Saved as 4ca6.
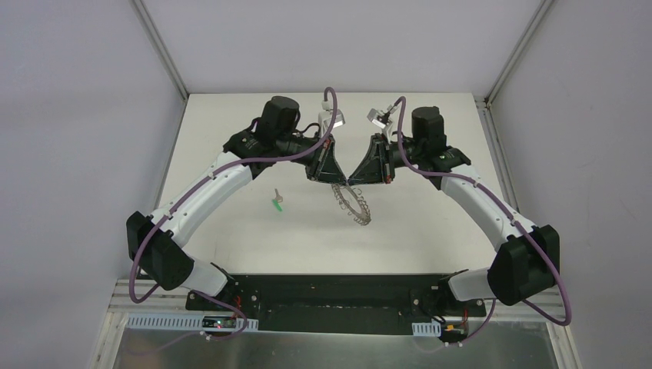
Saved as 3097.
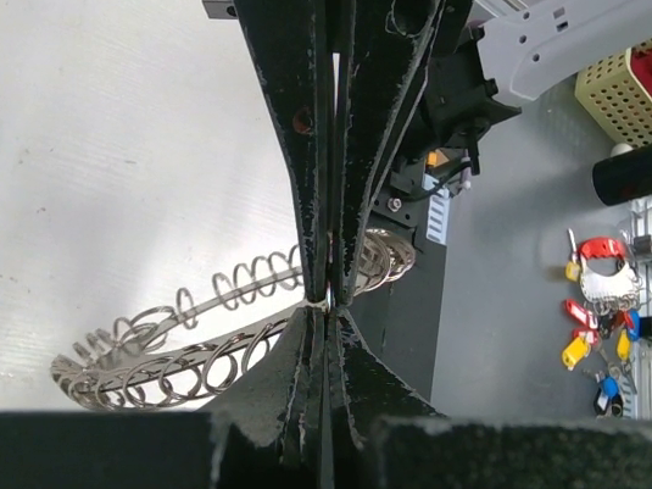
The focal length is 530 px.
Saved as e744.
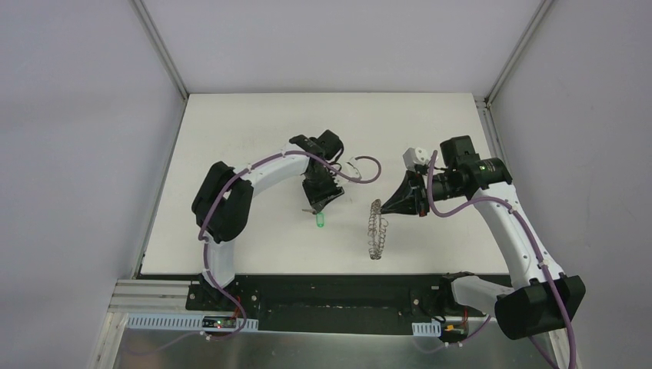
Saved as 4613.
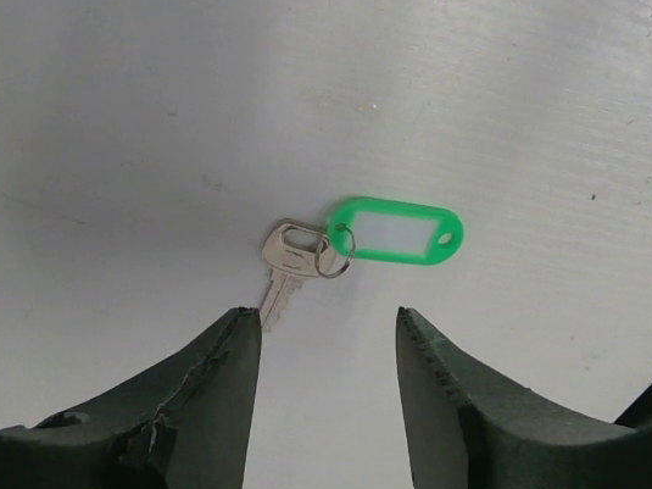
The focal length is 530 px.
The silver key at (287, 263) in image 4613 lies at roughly 186 millimeters from the camera.
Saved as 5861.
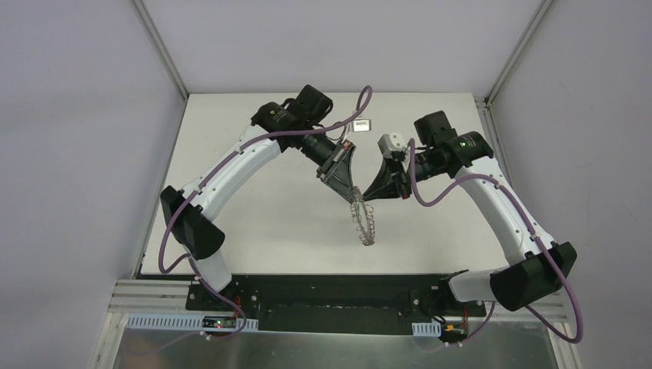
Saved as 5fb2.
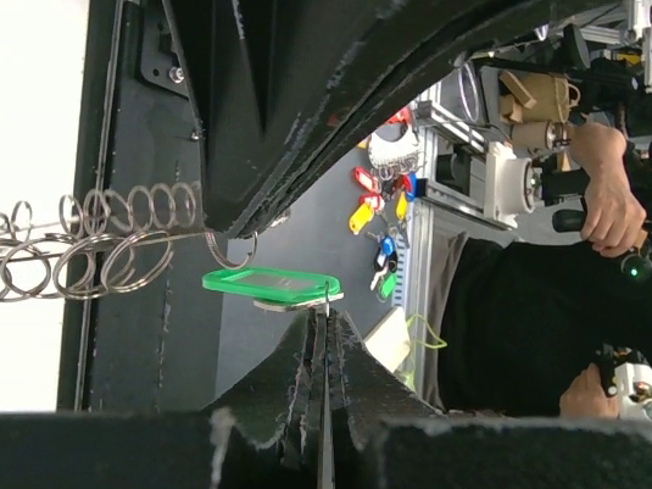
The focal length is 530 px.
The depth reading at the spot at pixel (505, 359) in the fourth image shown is 232 millimeters.
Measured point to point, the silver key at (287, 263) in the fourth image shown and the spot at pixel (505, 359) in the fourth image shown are 113 millimeters apart.
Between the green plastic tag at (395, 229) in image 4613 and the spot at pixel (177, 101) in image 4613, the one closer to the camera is the spot at pixel (177, 101) in image 4613.
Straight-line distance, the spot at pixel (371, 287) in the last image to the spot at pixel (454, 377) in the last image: 475 millimeters.
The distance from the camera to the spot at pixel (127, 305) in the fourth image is 190 millimeters.
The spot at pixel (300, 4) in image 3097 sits 108 millimeters from the camera.
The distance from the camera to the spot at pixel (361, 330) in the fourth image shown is 211 millimeters.
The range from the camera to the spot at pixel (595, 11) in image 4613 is 146 millimeters.
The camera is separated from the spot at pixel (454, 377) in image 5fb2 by 1107 millimeters.
